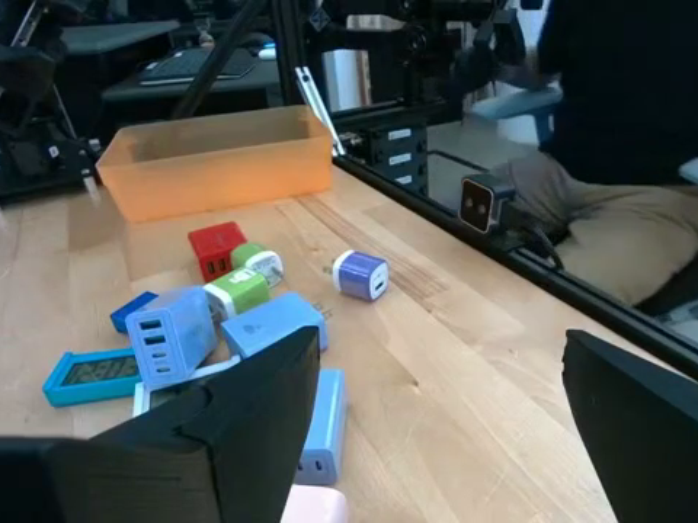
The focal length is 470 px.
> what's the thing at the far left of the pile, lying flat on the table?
a small digital display with a blue frame
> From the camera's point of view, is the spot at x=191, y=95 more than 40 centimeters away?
Yes
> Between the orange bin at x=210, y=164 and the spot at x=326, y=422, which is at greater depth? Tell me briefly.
The orange bin at x=210, y=164 sits farther back.
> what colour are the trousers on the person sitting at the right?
They're tan.
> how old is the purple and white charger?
Can't tell its age from a photo.
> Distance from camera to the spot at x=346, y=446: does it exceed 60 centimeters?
No
